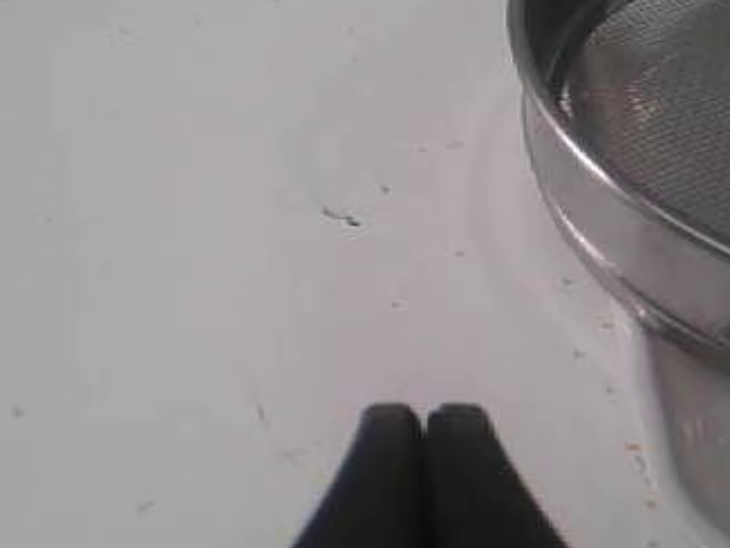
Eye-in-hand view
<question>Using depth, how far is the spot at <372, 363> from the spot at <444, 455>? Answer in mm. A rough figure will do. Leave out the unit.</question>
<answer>186</answer>
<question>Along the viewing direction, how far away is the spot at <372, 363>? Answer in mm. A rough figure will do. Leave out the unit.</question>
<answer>289</answer>
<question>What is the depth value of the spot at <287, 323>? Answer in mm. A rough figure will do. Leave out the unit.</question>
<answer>302</answer>
